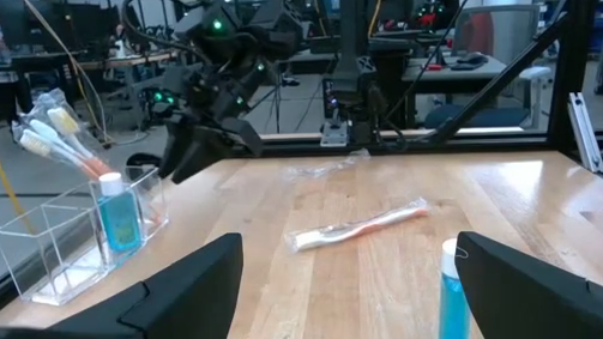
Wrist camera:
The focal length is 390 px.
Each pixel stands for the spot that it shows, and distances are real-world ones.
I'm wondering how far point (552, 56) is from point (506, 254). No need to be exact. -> About 0.8 m.
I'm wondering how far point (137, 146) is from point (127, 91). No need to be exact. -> About 1.0 m.
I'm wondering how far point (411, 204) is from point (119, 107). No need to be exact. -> About 4.5 m.
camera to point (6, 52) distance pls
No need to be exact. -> About 3.6 m.
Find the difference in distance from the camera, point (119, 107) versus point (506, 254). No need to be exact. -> About 4.3 m.
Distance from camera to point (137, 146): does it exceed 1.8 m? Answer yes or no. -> Yes.
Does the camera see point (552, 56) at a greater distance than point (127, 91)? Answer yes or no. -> No.
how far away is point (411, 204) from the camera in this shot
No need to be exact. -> About 0.5 m.
